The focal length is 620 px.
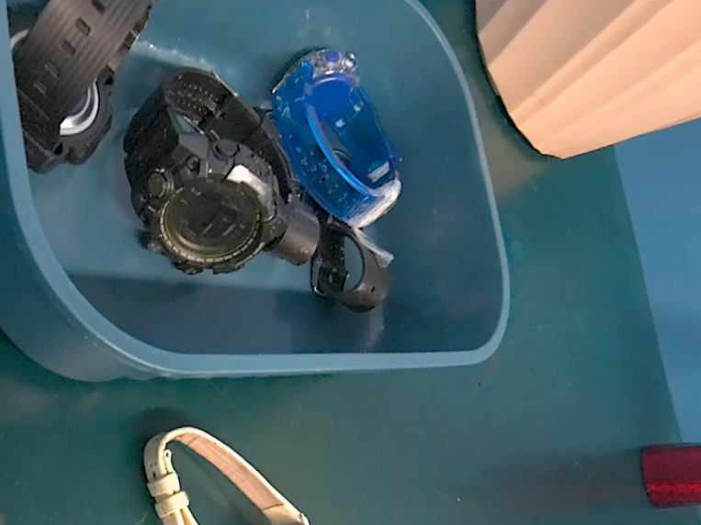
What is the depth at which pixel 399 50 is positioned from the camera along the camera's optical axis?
33.4 cm

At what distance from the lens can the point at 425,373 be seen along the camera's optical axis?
37.1cm

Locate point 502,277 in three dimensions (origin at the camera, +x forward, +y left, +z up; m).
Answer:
(0.317, -0.062, -0.009)

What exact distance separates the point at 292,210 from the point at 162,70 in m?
0.081

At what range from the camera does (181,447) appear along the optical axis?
229 mm

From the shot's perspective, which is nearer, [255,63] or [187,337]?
[187,337]

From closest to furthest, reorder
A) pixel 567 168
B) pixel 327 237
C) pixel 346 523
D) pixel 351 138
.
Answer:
1. pixel 346 523
2. pixel 327 237
3. pixel 351 138
4. pixel 567 168

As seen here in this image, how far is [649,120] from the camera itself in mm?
529

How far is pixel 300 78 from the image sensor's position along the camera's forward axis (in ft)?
0.980

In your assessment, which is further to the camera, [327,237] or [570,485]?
[570,485]

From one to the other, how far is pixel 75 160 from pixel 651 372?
559 mm

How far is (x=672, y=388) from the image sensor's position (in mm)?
663

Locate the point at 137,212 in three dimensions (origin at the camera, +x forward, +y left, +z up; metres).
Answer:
(0.239, 0.085, 0.019)

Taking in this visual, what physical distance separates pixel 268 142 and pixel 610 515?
38.1 cm

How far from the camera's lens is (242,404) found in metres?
0.260

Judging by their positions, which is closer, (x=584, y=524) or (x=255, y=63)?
(x=255, y=63)

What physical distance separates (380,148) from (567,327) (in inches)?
10.12

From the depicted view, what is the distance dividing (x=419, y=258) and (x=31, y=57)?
0.219m

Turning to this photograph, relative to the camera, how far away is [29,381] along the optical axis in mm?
187

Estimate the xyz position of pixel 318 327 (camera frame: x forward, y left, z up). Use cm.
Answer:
(30.8, 1.7, -3.0)

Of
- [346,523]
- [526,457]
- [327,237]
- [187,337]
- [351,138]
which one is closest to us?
[187,337]

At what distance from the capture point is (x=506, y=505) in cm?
40.1

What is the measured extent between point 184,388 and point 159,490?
44 millimetres
